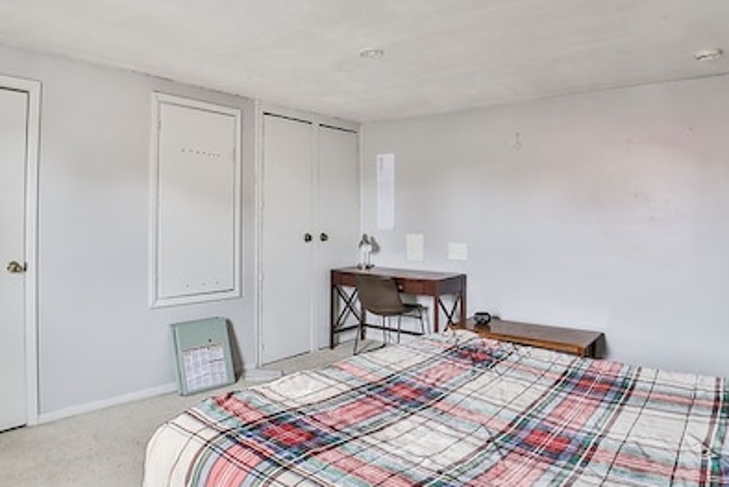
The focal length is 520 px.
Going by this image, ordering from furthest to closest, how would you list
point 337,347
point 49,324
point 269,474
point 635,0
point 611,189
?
1. point 337,347
2. point 611,189
3. point 49,324
4. point 635,0
5. point 269,474

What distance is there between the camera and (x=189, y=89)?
11.5 feet

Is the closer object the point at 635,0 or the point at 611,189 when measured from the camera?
the point at 635,0

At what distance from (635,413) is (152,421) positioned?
250cm

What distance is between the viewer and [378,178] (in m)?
4.98

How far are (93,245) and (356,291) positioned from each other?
2366 millimetres

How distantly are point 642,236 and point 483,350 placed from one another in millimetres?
1891

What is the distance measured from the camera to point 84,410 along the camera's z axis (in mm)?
3086

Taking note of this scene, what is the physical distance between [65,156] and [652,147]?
3793mm

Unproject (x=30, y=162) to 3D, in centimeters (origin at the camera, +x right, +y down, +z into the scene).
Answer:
(-192, -47, 275)

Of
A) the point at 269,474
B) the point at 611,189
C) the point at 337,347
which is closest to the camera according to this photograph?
the point at 269,474

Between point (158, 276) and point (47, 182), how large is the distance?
3.08 ft

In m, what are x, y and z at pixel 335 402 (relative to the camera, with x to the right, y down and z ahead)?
(-0.11, 0.55, 1.84)

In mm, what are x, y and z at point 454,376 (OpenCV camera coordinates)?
(348, 531, 2181)

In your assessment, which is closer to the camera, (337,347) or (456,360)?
(456,360)

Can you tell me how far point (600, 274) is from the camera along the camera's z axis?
391 cm

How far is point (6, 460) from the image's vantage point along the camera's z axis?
2484 mm

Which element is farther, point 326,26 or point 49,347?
point 49,347

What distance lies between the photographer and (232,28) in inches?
96.1

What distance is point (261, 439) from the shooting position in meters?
1.51

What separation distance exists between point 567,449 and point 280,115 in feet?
10.9

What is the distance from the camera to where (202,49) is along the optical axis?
2742mm

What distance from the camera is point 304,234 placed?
4523 mm
